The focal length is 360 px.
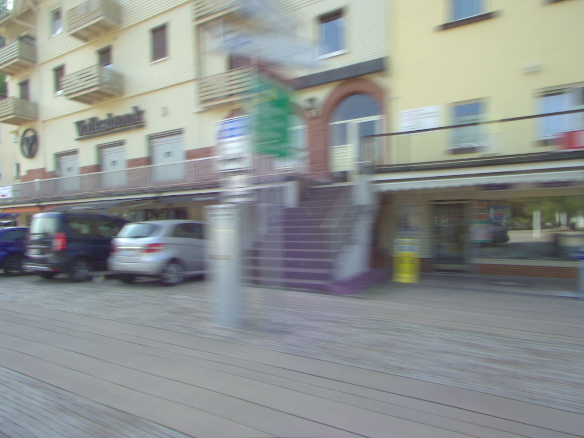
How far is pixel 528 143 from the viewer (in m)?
10.3

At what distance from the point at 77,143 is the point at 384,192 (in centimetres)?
1772

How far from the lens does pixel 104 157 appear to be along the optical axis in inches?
755

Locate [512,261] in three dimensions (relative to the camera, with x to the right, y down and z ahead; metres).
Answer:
(6.26, 1.15, 10.43)

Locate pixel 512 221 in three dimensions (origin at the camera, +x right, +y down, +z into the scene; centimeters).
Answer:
(650, 7, 1086)

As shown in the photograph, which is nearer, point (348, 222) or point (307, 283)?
point (307, 283)

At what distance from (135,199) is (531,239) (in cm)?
1349

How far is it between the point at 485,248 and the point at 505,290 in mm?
2574

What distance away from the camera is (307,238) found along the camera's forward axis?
29.3ft

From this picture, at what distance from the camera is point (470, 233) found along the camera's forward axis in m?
10.9

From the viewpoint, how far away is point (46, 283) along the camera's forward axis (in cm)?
874

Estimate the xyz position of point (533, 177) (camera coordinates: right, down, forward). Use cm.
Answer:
(536, -89, 819)

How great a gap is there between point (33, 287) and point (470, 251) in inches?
464

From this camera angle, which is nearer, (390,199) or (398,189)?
(398,189)

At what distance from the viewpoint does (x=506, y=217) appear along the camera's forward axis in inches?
439

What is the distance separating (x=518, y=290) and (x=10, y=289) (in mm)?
11929

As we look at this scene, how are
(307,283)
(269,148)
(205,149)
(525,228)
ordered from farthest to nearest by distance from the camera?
1. (205,149)
2. (525,228)
3. (307,283)
4. (269,148)

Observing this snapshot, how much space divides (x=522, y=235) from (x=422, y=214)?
290 cm

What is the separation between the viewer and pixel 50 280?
9.44 metres

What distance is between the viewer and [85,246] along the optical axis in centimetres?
919

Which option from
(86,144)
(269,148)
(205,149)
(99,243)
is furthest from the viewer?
(86,144)

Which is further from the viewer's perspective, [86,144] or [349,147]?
[86,144]

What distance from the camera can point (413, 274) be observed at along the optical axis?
9.61 meters
